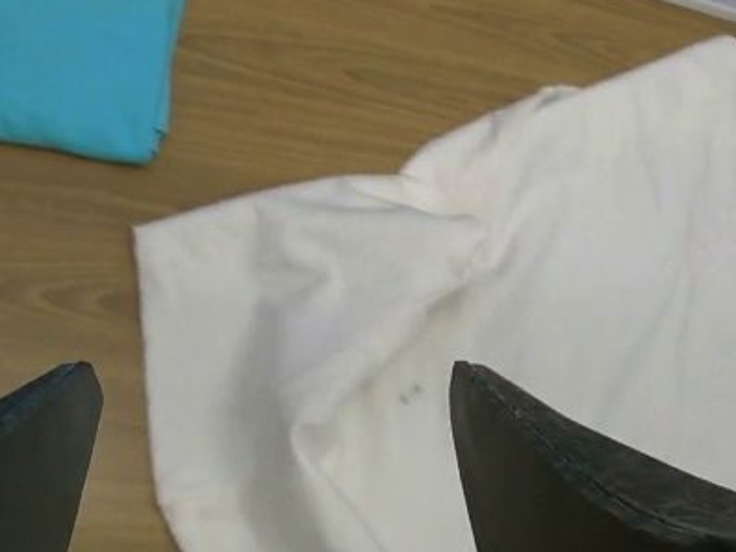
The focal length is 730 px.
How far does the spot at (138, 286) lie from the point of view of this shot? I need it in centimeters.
around 37 centimeters
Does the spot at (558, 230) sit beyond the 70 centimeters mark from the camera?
no
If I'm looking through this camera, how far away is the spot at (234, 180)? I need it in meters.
around 0.41 meters
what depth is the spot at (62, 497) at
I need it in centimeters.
around 12 centimeters
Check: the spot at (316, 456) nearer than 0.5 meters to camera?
yes
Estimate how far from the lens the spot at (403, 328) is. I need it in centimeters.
around 37 centimeters
